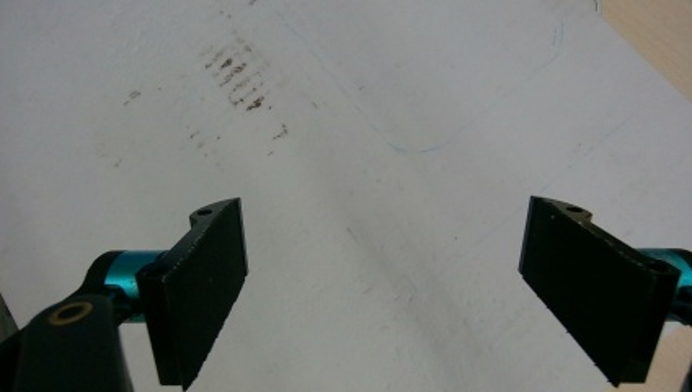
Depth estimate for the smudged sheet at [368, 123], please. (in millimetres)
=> 276 millimetres
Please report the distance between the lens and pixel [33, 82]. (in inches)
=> 12 inches
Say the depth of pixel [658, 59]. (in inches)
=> 12 inches
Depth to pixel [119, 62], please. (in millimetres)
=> 298 millimetres
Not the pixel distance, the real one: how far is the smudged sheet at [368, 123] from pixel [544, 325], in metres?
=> 0.19 metres
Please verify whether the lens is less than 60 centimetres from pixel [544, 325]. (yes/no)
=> yes
